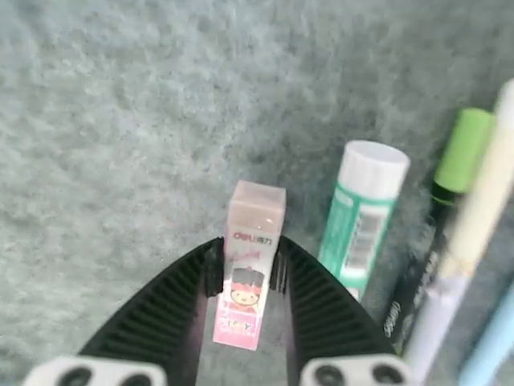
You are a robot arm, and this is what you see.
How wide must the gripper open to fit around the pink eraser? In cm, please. Roughly 1.6 cm.
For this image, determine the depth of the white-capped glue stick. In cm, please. It's roughly 11.7 cm from the lens.
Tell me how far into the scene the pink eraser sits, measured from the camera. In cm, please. The depth is 11.2 cm.
